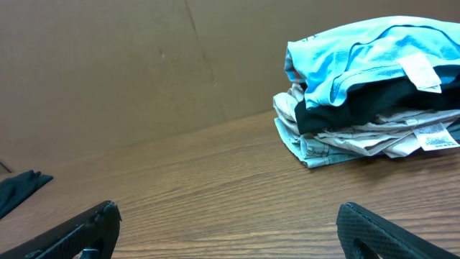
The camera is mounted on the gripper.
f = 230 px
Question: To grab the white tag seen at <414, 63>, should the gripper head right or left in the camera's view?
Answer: Right.

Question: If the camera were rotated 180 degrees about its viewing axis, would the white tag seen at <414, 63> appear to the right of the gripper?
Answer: No.

